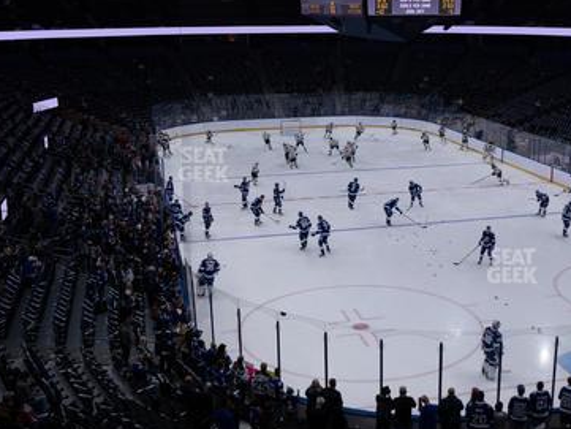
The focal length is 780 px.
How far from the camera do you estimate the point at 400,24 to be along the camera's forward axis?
2056 centimetres

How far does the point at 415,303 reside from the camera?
55.9 feet

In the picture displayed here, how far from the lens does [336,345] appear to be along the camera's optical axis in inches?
586

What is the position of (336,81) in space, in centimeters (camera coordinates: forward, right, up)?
(4717, 309, 811)

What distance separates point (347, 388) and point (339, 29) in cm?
1201

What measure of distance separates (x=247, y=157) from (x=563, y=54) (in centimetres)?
2024

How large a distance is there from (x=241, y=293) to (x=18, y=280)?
4998 millimetres

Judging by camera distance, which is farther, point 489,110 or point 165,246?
point 489,110

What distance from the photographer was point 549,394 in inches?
435

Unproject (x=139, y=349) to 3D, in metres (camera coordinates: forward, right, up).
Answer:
(13.20, -2.38, -2.22)

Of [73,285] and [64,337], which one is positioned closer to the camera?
[64,337]

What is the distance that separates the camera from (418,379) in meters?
13.5

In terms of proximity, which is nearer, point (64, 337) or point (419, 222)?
point (64, 337)

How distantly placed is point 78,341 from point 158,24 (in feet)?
119

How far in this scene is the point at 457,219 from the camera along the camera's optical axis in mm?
24192

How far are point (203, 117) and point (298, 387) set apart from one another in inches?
1135

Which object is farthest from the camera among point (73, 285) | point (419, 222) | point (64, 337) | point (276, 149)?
point (276, 149)

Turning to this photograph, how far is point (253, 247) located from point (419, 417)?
11.0 m

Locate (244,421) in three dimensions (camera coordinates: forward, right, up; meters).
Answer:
(11.88, -0.60, -3.11)

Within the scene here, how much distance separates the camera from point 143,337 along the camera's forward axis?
13805mm

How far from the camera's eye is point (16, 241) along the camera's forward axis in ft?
55.5

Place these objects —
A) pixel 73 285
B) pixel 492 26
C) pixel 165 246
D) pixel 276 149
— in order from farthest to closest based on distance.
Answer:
1. pixel 492 26
2. pixel 276 149
3. pixel 165 246
4. pixel 73 285

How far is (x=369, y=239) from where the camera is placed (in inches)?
871
